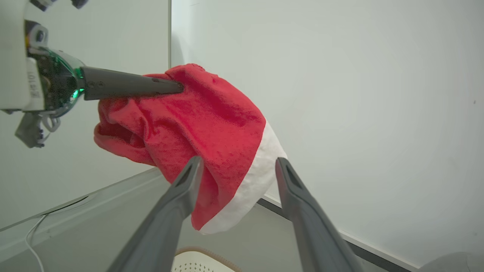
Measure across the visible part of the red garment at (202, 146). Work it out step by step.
Real size ≈ 13.5 cm
Endpoints: (145, 98), (260, 196)
Apparent size = √((260 - 145)² + (196 - 98)²) = 151 px
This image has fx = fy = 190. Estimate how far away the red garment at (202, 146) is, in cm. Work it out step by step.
Depth = focal length × real size / apparent size = 190 × 13.5 / 151 = 17.0 cm
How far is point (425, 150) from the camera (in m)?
0.493
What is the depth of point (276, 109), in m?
0.734
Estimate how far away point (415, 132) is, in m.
0.497
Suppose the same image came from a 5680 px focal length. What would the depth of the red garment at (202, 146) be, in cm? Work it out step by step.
Depth = focal length × real size / apparent size = 5680 × 13.5 / 151 = 507.8 cm
